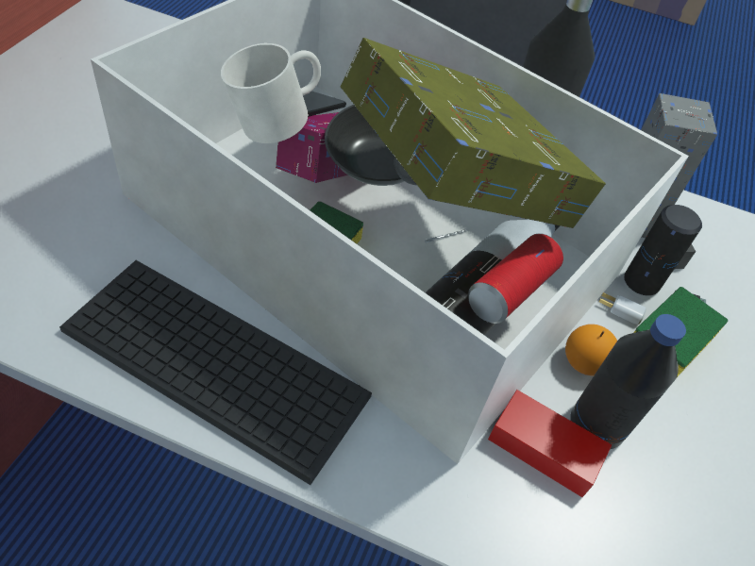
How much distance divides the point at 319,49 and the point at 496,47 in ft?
6.106

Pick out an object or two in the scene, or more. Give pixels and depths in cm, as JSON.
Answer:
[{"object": "bottle", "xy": [630, 381], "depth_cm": 70.9}, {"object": "box", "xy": [467, 139], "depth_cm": 66.4}]

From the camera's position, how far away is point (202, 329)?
83.8cm

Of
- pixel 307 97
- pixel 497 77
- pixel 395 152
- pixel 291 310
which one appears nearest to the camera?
pixel 395 152

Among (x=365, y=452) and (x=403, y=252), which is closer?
(x=365, y=452)

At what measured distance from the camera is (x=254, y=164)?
1.054m

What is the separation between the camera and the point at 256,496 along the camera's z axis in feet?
5.408

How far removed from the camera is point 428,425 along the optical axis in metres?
0.775

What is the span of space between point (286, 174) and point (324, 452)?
0.462m

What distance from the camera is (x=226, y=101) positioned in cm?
103.8

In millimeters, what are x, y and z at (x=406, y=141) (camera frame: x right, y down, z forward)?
(30, -145, 709)

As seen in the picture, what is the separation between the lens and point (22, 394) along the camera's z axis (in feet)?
5.159

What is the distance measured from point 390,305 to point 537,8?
7.545ft

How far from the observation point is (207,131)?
1043 mm

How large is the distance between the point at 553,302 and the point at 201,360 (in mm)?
410

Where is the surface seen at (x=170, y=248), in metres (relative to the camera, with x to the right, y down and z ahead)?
(-0.280, -0.047, 0.935)

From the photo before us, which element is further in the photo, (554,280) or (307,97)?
(307,97)

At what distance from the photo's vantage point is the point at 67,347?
2.696 feet
